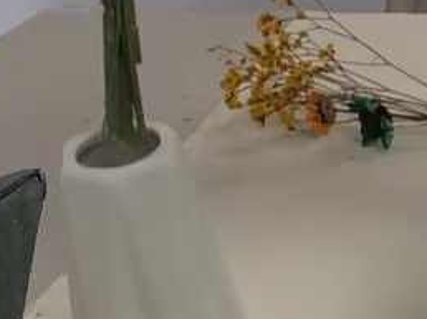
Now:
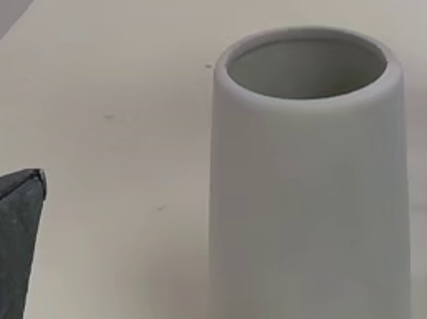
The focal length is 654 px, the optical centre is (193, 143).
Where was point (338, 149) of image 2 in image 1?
out of view
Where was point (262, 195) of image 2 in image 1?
out of view
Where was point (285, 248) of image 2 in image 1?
out of view
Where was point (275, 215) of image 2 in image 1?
out of view
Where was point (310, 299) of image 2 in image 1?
out of view
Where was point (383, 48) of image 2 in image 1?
out of view
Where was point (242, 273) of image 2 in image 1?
out of view
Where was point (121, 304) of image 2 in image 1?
out of view
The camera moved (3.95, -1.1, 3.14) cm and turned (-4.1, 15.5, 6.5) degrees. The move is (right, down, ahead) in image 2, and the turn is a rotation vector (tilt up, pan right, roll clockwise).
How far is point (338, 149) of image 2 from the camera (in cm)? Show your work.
Same point in image 1: out of view, so can't triangulate
Estimated depth ≈ 18.1 cm
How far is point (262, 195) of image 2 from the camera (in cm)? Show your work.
Same point in image 1: out of view, so can't triangulate
Estimated depth ≈ 19.2 cm
